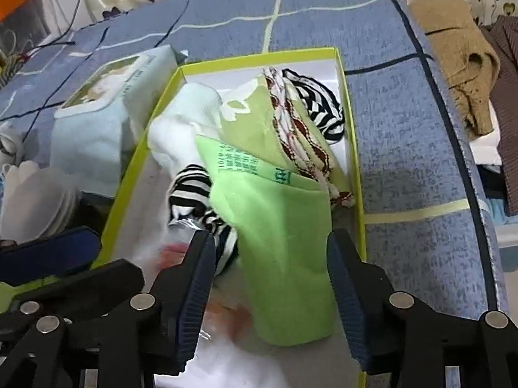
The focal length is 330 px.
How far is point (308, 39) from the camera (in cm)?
35.3
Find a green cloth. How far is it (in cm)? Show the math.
Location: (279, 213)
Endpoints: (238, 242), (331, 221)
Apparent span = √((331 - 238)² + (242 - 221)²) = 95 px
True span ≈ 4.7 cm
Distance = focal length · true span / apparent span = 330 · 4.7 / 95 = 16.3 cm
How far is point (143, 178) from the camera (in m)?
0.23
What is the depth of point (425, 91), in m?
0.24
